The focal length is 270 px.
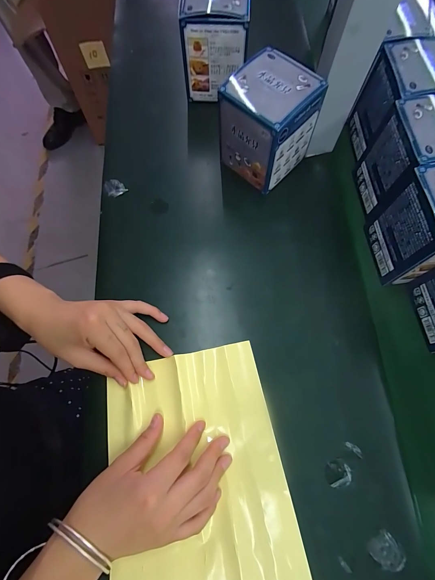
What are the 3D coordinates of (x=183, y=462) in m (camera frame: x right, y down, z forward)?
(-0.029, 0.149, 0.214)

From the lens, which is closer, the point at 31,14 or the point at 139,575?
the point at 139,575

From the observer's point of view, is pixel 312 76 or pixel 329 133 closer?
pixel 312 76

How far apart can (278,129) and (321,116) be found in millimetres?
94

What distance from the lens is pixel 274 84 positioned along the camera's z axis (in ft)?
0.966

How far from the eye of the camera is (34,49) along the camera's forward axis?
1150mm

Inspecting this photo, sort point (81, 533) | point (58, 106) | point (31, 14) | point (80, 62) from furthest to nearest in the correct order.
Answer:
point (58, 106) > point (80, 62) > point (31, 14) > point (81, 533)

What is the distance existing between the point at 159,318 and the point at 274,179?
0.220 meters

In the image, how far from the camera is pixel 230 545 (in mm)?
210

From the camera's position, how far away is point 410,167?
0.898ft

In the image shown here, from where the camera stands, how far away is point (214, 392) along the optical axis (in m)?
0.273

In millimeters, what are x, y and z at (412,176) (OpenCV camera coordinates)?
(186, -104, 270)

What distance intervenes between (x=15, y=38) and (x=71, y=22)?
303 mm

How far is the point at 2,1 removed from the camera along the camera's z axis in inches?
43.77

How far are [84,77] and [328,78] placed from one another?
1278mm

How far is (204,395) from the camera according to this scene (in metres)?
0.272

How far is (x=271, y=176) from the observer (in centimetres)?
33.5

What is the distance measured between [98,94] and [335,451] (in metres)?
1.538

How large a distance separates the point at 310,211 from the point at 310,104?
10.7cm

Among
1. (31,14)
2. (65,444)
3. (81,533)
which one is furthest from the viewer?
(31,14)

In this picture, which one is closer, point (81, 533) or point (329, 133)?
point (81, 533)

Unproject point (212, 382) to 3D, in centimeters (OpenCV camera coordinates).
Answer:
(-0.5, 10.1, 27.7)

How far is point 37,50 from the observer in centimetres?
115.7
